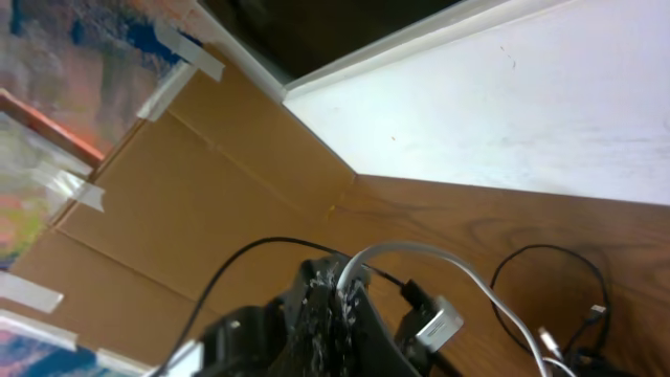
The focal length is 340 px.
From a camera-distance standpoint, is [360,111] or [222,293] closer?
[360,111]

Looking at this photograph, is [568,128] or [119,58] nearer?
[568,128]

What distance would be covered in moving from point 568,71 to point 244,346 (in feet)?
1.520

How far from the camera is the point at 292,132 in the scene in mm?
1044

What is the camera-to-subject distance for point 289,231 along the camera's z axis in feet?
3.511

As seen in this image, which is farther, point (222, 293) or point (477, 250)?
point (222, 293)

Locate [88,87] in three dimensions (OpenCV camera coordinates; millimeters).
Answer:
(-578, -236, 799)

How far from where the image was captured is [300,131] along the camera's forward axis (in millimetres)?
1056

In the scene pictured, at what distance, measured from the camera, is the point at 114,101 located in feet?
2.708

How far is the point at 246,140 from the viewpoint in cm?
98.1

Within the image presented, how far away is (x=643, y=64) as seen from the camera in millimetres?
342

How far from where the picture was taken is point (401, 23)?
1.846 ft

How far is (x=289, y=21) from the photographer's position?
0.755 metres

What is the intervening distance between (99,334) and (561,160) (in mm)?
1087

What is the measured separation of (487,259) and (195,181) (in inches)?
29.17

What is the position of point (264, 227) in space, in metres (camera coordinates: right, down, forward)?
(-0.204, 0.123, 1.030)

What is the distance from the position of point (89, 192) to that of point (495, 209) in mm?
926

